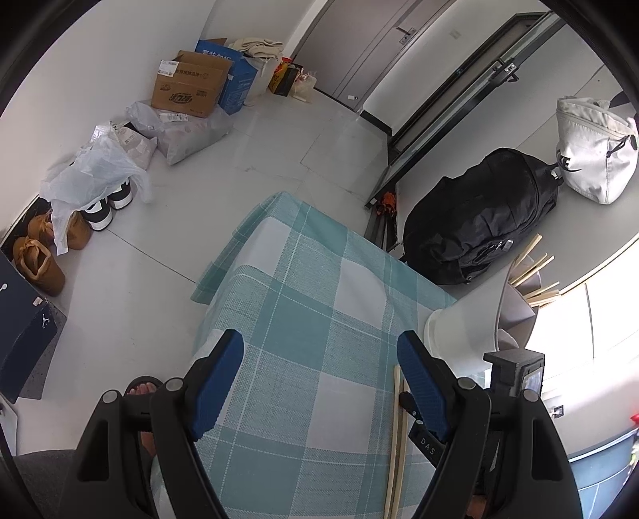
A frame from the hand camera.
For the log: distance between the spot at (433, 311) and the spot at (213, 191)?
A: 0.768 m
B: 1.082 m
A
From this vantage point, how far off is the spot at (213, 191)?
A: 1.519 m
B: 0.769 m
B
Compare the depth of the spot at (317, 159) and the spot at (501, 206). Which is farther?
A: the spot at (501, 206)
B: the spot at (317, 159)
B
Let me know the depth of the spot at (287, 67).
A: 1.237 m
B: 1.810 m
C: 2.649 m
A
Let me know the depth of the spot at (355, 245).
A: 0.173 m
B: 0.329 m
B
How far away from the viewer does the spot at (272, 208) sit?
A: 0.286 m
B: 0.145 m
C: 0.037 m
D: 0.074 m
A
How far back from the lens is the spot at (433, 311)?
A: 1.185 m
B: 2.159 m
C: 0.356 m
D: 0.650 m
C
Determine the distance from the spot at (287, 67) to the spot at (355, 245).
A: 0.437 m
B: 0.853 m
C: 1.663 m
D: 0.224 m
C
